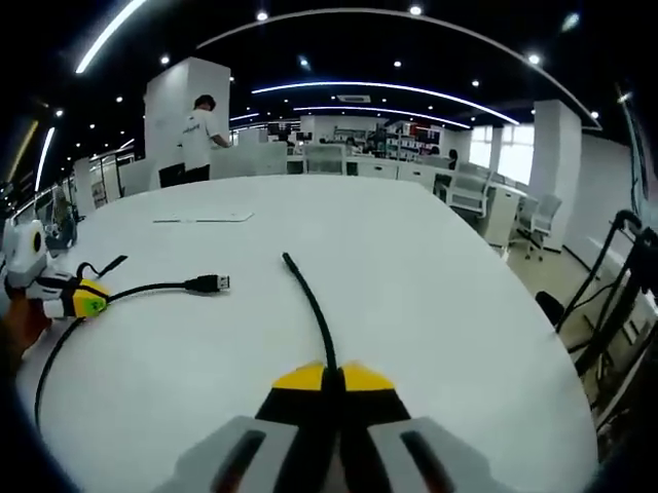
### What's the straight distance from the point at (499, 272) over to the point at (157, 328) in centimetres?
Around 38.8 cm.

### Which of the two, the point at (499, 272) or the point at (311, 160), is further from the camera?
The point at (311, 160).

### Give me the depth of the point at (214, 209). (in centimetres)
Around 43.4 cm.

### Could you check which is nearer to the camera, the point at (437, 138) or the point at (445, 339)?
The point at (445, 339).

### Length of the straight line joining the point at (311, 160) and the point at (445, 339) in centimetres?
Around 212.3 cm.

